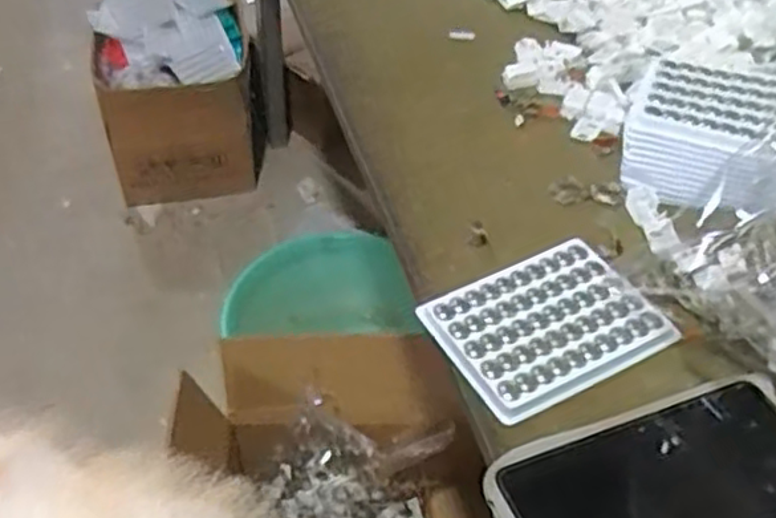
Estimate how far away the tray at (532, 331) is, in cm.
48.0
